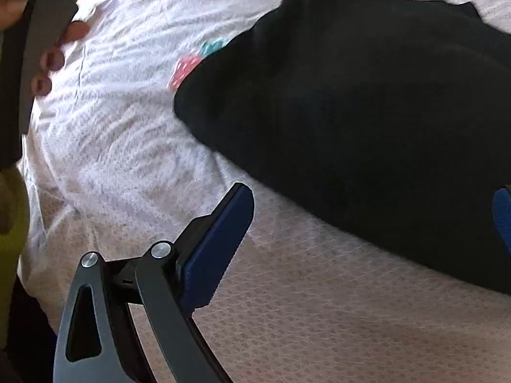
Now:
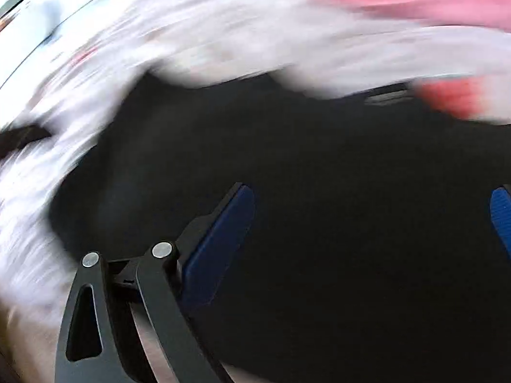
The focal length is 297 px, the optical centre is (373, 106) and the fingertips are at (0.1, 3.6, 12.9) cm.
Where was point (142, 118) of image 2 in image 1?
[321, 11]
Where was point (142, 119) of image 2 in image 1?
[323, 11]
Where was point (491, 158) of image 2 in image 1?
out of view
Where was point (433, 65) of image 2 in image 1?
out of view
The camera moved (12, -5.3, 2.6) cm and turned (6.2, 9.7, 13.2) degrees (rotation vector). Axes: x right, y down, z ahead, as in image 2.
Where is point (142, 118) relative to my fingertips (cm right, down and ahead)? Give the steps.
In image 1: (321, 11)
Lens distortion: too large to triangulate
Depth: about 21.2 cm
Right of the camera: about -21.3 cm
Down from the camera: about 1.2 cm
From the fingertips = (right, down, depth) - fingertips = (-21.3, 1.2, 21.2) - (0.1, 3.6, 12.9) = (-21.4, -2.4, 8.3) cm
Between the fingers? no
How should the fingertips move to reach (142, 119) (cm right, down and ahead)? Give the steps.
In image 1: (323, 11)
Lens distortion: too large to triangulate
Depth: about 21.2 cm
Right of the camera: about -21.3 cm
Down from the camera: about 1.2 cm
From the fingertips = (right, down, depth) - fingertips = (-21.3, 1.2, 21.2) - (0.1, 3.6, 12.9) = (-21.4, -2.4, 8.3) cm
Between the fingers? no
